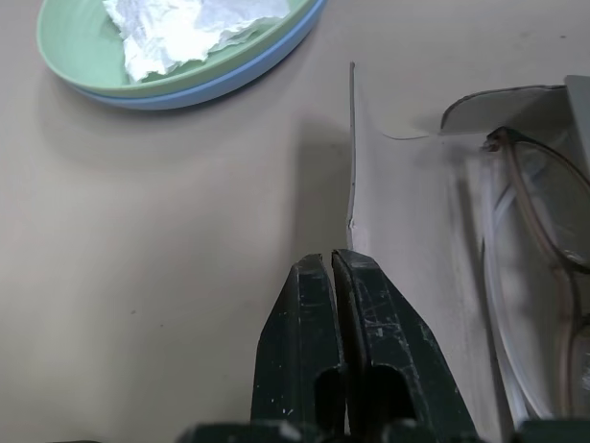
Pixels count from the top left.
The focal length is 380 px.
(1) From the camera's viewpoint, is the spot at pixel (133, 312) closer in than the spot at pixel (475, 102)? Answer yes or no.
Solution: No
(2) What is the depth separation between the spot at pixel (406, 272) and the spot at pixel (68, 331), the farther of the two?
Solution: 45 mm
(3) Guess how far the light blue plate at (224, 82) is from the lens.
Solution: 193 mm
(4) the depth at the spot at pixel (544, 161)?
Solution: 141 mm
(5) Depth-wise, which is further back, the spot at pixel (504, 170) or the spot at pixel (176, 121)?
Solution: The spot at pixel (176, 121)
